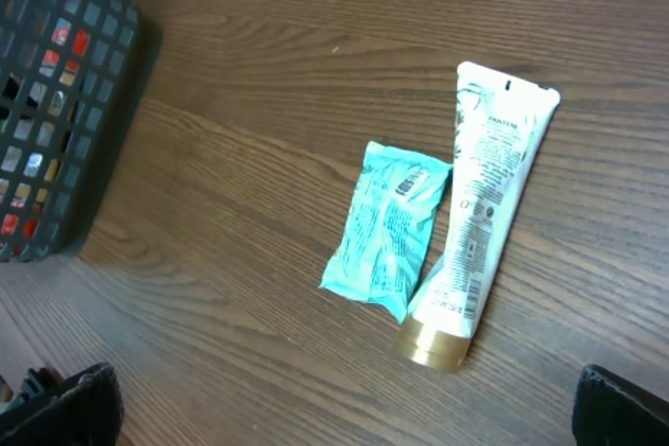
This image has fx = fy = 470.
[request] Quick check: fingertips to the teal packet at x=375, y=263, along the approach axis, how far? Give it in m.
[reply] Around 0.234 meters.
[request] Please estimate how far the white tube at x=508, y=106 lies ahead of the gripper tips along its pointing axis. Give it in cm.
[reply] Around 24.7 centimeters.
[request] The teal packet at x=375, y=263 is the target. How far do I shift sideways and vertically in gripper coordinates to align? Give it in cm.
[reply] 2.2 centimeters to the right and 10.5 centimeters down.
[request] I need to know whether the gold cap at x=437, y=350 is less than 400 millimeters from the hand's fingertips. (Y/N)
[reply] Y.
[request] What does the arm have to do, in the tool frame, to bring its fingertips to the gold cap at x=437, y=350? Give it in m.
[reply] 0.059 meters to the right, 0.132 meters down and 0.169 meters forward.
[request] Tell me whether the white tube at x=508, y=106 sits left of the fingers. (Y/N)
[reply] N.
